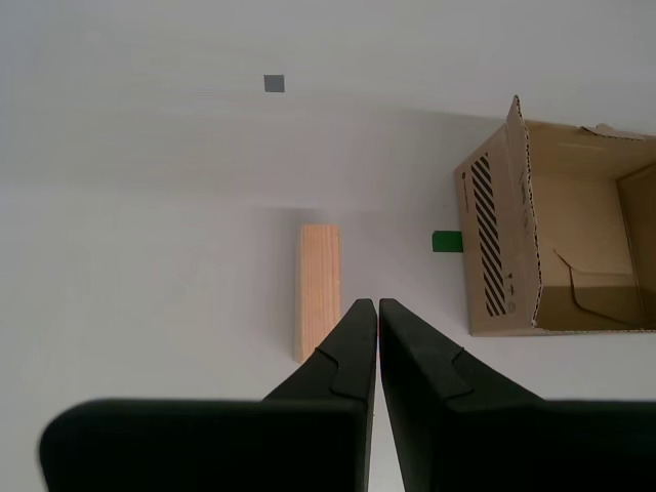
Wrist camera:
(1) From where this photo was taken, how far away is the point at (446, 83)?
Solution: About 50.3 centimetres.
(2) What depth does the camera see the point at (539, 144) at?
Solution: About 42.6 centimetres.
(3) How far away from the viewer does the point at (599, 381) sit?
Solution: About 44.4 centimetres.
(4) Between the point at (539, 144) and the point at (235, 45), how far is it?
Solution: About 35.5 centimetres.
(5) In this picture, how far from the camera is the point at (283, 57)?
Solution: About 46.6 centimetres.
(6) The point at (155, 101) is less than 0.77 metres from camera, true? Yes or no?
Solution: Yes.
